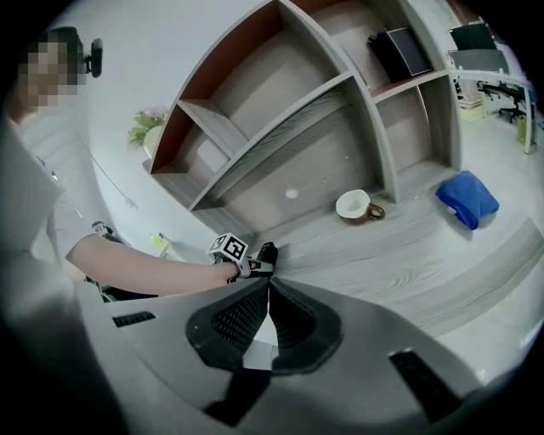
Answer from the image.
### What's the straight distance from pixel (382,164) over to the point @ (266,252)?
44.7 centimeters

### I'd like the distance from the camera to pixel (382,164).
27.0 centimeters

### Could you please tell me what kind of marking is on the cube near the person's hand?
A black-and-white square marker pattern

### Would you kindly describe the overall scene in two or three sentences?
A wide-angle, tilted view shows a wooden shelving unit with several compartments above a light wood-grain surface, where a mug and a folded blue cloth are resting. A person on the left, whose face is blurred, reaches towards the surface with a device by their hand. Dark gripper jaws are in the foreground, and part of a room with a desk and a chair is visible at the upper right.

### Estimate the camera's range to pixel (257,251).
58.6 centimeters

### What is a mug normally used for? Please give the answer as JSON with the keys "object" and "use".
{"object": "mug", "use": "holding drinks such as coffee or tea"}

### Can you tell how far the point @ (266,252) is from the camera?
44.0 centimeters

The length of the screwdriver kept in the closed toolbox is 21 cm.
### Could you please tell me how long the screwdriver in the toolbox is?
The screwdriver in the toolbox is 21 cm long.

